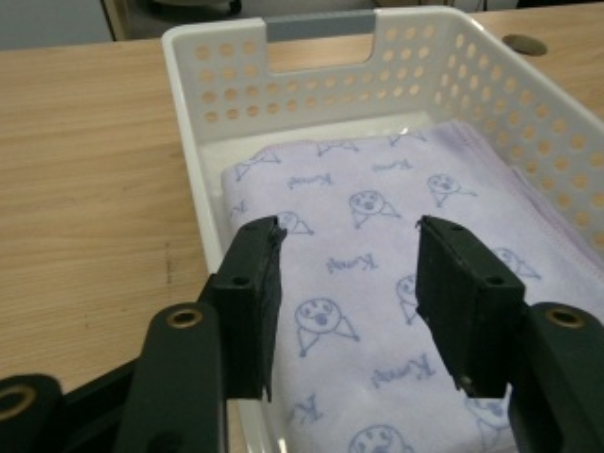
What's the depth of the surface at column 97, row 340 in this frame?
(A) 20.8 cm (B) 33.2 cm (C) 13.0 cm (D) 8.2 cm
(A) 20.8 cm
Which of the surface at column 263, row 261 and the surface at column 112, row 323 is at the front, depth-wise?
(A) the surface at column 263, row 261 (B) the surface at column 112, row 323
(A) the surface at column 263, row 261
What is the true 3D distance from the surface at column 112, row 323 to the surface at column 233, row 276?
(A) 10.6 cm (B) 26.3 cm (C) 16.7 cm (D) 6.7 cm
(C) 16.7 cm
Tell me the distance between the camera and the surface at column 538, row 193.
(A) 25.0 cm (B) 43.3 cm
(A) 25.0 cm
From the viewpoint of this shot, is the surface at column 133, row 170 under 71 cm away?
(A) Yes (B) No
(A) Yes
